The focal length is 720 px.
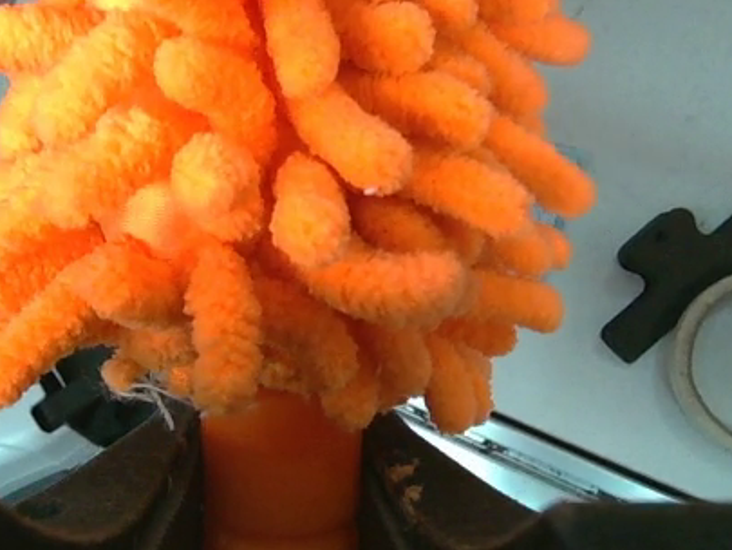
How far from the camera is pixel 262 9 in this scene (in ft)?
0.275

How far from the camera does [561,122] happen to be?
0.393 m

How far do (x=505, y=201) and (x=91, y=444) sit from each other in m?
0.247

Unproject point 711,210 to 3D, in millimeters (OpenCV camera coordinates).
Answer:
(167, -31, 368)

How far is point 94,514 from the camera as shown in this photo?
0.074 metres

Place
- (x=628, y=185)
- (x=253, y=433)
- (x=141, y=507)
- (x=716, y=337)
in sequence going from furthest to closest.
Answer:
(x=628, y=185), (x=716, y=337), (x=253, y=433), (x=141, y=507)

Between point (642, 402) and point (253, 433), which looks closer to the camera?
point (253, 433)

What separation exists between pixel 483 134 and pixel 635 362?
30.0cm

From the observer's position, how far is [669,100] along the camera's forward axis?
0.382m

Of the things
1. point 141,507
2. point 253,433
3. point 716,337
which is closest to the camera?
point 141,507

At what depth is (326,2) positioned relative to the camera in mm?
88

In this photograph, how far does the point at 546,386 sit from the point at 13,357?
0.323 m

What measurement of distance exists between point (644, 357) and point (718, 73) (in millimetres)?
147

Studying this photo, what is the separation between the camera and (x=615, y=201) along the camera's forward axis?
1.243 feet

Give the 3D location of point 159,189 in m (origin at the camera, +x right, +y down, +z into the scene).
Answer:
(-0.024, -0.010, 0.082)

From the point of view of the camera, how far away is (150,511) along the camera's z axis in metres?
0.076

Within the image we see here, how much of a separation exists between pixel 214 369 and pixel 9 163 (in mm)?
38

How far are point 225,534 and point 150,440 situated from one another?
18mm

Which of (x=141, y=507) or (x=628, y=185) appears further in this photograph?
(x=628, y=185)

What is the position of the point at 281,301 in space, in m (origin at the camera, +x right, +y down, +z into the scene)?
(-0.011, 0.003, 0.088)

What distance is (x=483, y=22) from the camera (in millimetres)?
102

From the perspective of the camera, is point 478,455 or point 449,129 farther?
point 478,455

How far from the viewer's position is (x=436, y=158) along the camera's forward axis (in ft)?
0.304
